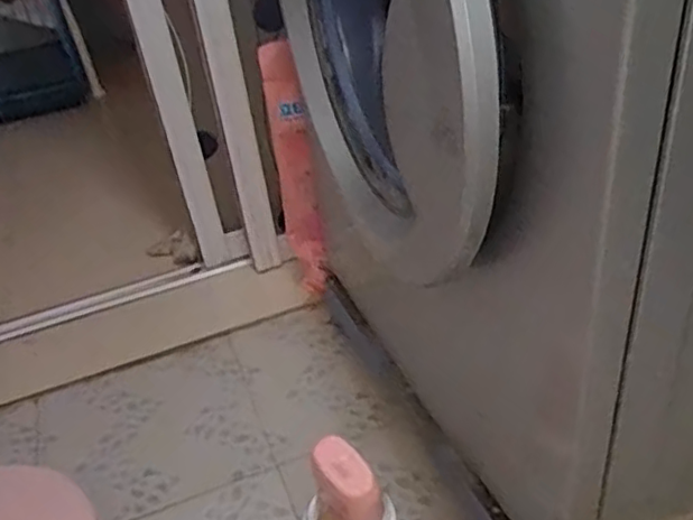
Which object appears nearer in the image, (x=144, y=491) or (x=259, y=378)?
(x=144, y=491)

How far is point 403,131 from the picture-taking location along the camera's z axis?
1.635ft

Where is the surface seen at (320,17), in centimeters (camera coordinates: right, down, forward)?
(-2.8, -25.9, 75.2)

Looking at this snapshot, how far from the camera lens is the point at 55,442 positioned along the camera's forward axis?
100.8 cm

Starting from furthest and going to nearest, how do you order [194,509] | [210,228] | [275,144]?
1. [210,228]
2. [275,144]
3. [194,509]

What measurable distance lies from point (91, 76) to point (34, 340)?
1427mm

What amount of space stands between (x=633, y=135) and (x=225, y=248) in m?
0.97

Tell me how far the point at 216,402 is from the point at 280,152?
379 mm

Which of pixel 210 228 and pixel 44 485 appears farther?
pixel 210 228

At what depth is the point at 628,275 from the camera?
44.1 cm

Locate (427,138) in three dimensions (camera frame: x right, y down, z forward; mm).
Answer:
(54, -82, 473)

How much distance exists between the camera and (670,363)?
1.688 ft

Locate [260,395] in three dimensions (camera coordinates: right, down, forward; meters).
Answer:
(-0.123, 0.193, 1.009)

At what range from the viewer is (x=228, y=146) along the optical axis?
1.16 m

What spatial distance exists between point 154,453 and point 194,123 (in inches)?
20.50

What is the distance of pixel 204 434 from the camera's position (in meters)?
0.96

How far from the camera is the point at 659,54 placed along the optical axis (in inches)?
14.04

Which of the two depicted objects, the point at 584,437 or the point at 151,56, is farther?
the point at 151,56

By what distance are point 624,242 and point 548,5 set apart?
15.0cm

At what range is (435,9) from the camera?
41.0 centimetres

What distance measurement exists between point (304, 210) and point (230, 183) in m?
0.17

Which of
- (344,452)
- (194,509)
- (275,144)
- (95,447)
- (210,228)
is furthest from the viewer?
(210,228)

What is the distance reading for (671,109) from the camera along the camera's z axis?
379 mm
